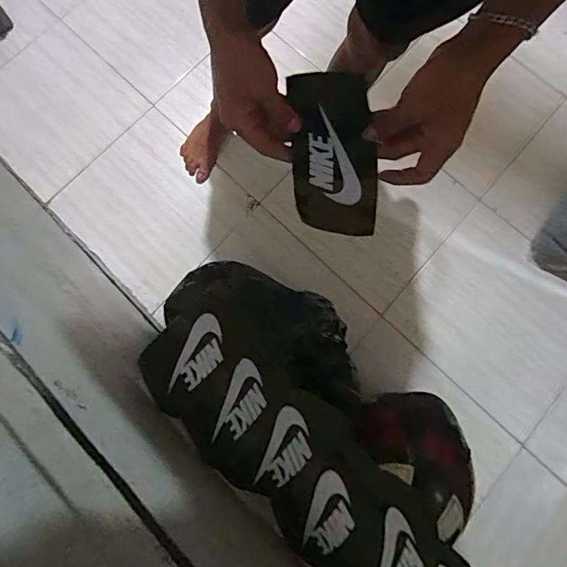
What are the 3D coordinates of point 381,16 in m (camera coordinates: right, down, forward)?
(0.147, -0.403, 0.640)

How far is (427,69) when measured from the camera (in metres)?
0.40

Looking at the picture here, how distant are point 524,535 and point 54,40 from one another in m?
1.67

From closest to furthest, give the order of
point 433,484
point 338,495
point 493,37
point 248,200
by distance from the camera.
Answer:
point 493,37
point 338,495
point 433,484
point 248,200

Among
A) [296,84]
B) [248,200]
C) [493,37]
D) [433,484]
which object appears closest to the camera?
[493,37]

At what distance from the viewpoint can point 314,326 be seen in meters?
0.82

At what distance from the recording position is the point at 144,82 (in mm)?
1136

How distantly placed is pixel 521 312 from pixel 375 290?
0.35 meters

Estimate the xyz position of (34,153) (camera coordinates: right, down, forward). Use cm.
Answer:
(-66.2, -34.7, 107.8)

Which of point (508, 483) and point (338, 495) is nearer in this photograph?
point (338, 495)

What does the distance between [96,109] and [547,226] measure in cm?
120.5

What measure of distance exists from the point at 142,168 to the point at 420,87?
0.89m

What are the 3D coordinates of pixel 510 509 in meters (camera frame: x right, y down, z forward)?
(0.469, 0.453, 1.202)

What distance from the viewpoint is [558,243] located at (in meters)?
1.23

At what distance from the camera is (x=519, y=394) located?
1.25 metres

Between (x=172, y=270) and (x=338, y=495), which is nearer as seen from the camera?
(x=338, y=495)

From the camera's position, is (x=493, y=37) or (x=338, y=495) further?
(x=338, y=495)

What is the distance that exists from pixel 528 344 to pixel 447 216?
35.0 centimetres

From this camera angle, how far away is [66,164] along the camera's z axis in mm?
1097

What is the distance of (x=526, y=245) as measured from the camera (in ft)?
4.09

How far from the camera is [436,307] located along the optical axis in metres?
1.23

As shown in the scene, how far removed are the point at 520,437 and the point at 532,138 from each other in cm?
75.6

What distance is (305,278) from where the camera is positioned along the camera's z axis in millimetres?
1176
